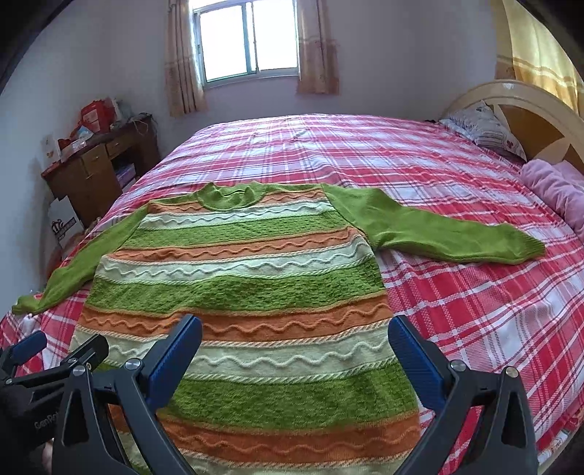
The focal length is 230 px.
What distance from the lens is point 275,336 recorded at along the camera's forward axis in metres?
0.199

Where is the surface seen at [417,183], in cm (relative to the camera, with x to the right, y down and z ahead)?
(27.5, -14.7, 43.4)

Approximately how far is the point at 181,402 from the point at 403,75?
2568mm

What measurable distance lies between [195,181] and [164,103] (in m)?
2.039

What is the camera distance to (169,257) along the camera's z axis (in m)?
0.286

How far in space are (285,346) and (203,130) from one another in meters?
1.304

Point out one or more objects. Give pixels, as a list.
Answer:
- pink blanket (555, 185)
- pillow (481, 127)

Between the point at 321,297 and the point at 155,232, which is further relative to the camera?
the point at 155,232

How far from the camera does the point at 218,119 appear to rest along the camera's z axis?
1.867 metres

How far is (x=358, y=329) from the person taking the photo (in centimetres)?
19.3

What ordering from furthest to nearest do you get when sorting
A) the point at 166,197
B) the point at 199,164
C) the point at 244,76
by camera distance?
the point at 244,76 → the point at 199,164 → the point at 166,197

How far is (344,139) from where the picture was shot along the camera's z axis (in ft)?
2.312

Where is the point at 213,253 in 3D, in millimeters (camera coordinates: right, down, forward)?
(-107, 4, 285)

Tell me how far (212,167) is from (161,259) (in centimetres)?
36.8

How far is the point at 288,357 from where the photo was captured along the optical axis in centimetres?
18.3

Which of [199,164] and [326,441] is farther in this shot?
[199,164]

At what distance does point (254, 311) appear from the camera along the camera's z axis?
8.55 inches

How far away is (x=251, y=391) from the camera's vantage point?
16.0 cm
